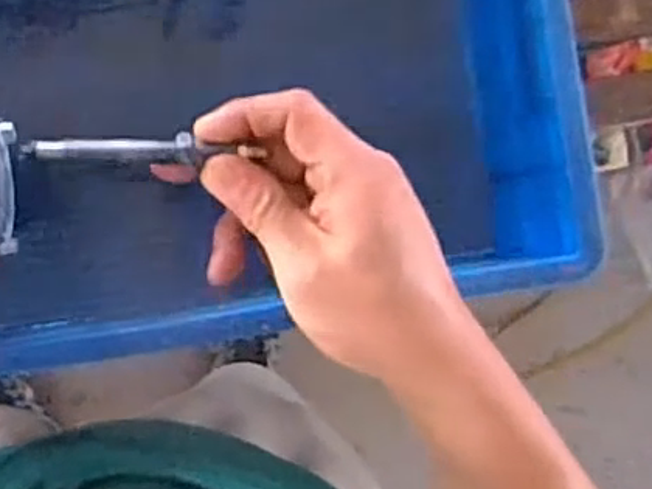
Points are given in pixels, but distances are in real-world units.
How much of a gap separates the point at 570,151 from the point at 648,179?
3.226 ft

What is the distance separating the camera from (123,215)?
23.50 inches

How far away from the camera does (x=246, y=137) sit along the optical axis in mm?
395

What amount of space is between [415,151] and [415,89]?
0.05 m

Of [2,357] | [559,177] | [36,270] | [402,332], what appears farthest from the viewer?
[36,270]

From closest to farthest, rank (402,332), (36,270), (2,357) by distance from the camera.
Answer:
(402,332) → (2,357) → (36,270)

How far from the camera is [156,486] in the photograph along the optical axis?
1.494 feet

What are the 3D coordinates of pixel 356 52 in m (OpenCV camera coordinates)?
(0.021, -0.141, 0.658)

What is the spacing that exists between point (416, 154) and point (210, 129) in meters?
0.30

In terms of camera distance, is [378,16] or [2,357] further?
[378,16]

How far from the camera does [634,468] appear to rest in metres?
1.46

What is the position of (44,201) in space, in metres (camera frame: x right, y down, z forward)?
(-0.190, -0.029, 0.584)

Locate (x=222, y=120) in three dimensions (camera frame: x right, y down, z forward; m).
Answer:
(-0.046, -0.055, 0.394)

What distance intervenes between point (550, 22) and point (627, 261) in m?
1.04

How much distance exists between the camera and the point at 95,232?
59.6 cm

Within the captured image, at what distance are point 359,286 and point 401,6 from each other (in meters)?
0.32

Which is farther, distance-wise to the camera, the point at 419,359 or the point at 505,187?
the point at 505,187

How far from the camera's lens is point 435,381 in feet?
1.27

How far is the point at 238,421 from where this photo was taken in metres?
0.62

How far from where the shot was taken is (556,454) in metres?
0.39

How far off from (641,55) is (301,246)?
0.96 metres

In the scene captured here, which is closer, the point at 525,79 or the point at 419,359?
the point at 419,359

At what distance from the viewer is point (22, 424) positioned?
0.84 meters
